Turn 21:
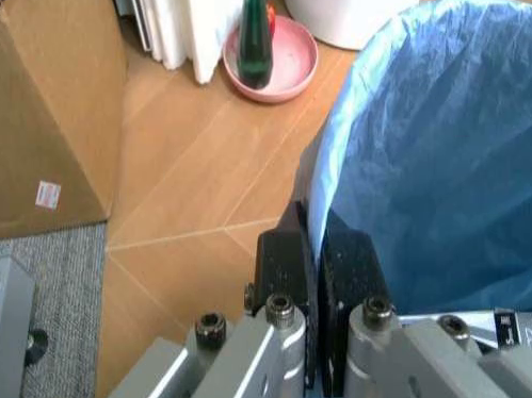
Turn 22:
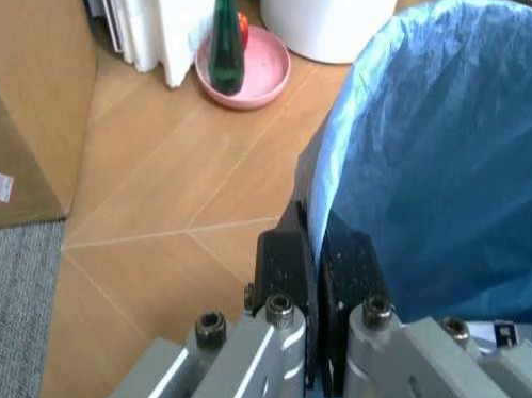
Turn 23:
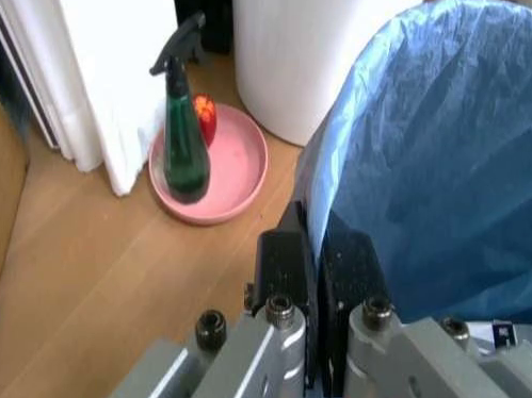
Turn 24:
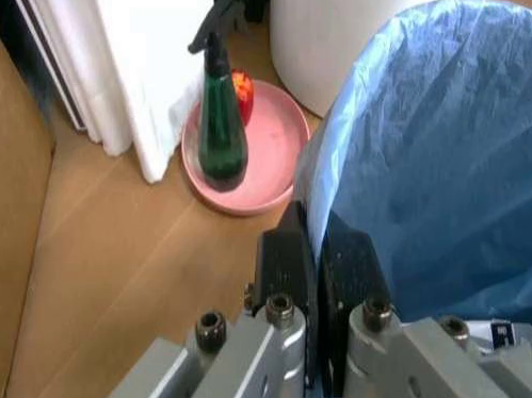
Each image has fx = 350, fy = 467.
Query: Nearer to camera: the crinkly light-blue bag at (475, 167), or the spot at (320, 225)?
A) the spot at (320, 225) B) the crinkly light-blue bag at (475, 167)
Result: A
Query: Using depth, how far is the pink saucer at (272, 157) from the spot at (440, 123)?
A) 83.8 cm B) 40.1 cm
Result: B
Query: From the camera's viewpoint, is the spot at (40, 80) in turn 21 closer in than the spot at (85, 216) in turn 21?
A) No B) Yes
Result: B
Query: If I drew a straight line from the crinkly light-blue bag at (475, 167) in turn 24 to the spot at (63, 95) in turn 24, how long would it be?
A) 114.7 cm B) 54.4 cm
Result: B
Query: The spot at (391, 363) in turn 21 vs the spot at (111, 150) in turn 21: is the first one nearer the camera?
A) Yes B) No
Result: A
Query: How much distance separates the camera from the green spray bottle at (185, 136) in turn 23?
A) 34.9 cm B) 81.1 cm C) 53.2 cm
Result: C
